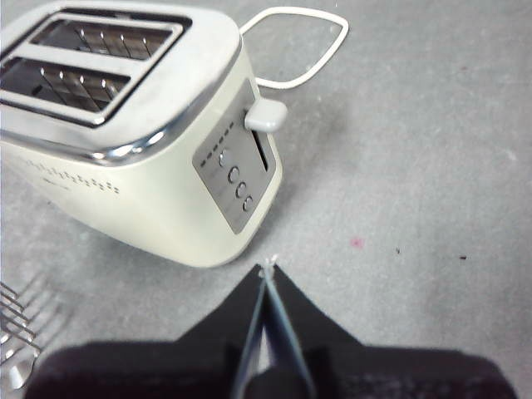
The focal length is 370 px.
Teleop check — nudging the hand 0.09 metres forward, would it still be short of the lever located at (264,115)? Answer yes or no. Don't guess: give "missing" if it isn't shown. Yes
